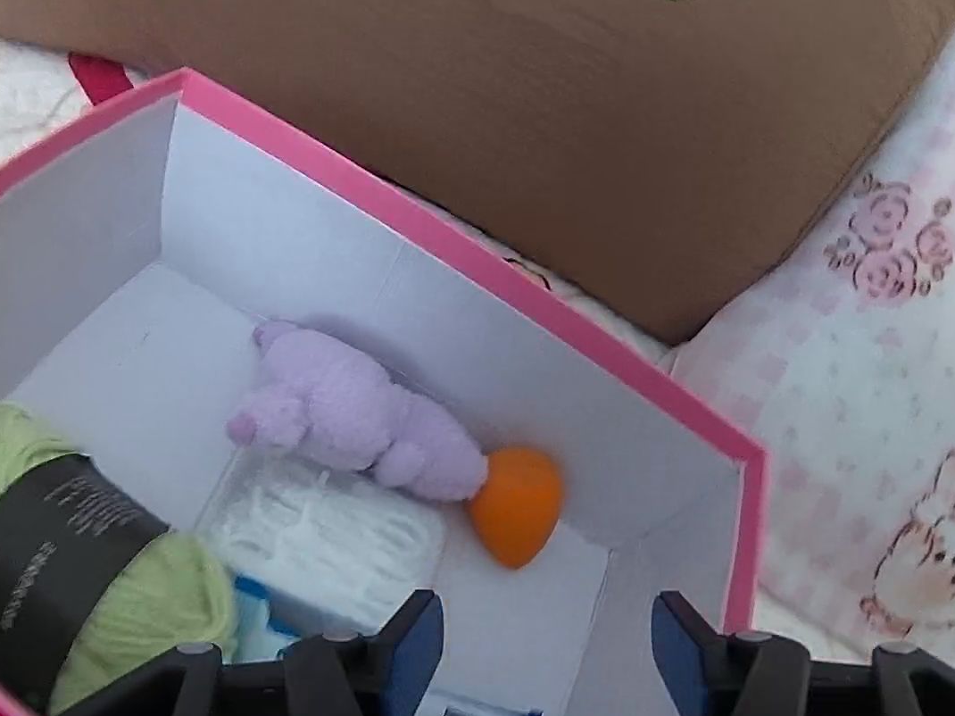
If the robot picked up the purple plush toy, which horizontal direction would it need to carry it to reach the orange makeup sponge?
Right
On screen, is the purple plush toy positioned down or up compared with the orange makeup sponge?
Up
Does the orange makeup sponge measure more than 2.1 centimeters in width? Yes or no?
Yes
